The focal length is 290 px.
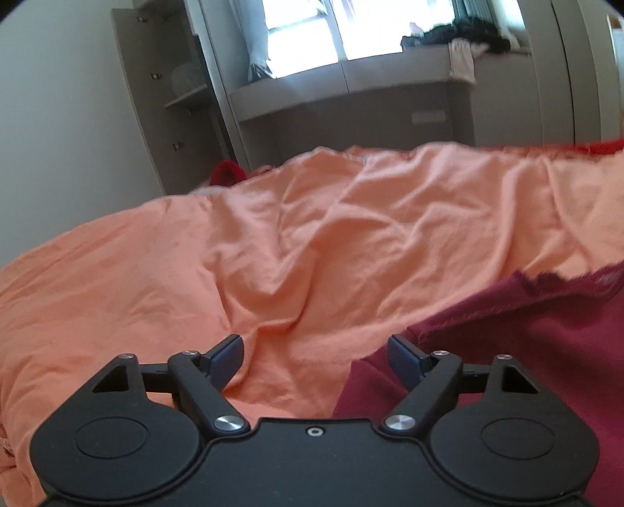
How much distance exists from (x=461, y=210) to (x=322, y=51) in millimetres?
2199

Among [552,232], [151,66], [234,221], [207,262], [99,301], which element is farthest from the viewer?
[151,66]

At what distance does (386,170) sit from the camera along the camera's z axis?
0.487m

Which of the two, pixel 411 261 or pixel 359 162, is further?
pixel 359 162

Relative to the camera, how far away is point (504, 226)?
0.274m

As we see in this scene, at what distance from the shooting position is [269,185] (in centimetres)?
61.5

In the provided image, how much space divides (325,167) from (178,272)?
0.353 metres

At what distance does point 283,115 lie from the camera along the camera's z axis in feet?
6.544

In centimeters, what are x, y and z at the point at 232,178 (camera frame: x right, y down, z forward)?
(-34.7, -37.0, 110.8)

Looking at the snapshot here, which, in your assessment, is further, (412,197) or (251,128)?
(251,128)

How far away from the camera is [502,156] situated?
0.467 meters

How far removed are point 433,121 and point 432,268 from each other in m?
2.032

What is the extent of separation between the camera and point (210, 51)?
1279 mm

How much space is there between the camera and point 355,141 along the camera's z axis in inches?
80.38

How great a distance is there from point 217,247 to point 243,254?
0.094 meters

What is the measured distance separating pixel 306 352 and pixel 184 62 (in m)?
2.452

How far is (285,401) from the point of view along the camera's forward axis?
210mm

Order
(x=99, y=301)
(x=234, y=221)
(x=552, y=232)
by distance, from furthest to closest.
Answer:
(x=234, y=221) > (x=99, y=301) > (x=552, y=232)

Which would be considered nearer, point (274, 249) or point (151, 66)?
point (274, 249)

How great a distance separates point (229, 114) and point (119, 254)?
4.468 feet

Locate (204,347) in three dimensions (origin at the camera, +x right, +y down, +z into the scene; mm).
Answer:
(-100, 69, 238)

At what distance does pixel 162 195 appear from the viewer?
1.683m

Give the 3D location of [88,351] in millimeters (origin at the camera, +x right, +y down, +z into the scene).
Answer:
(-242, 86, 228)
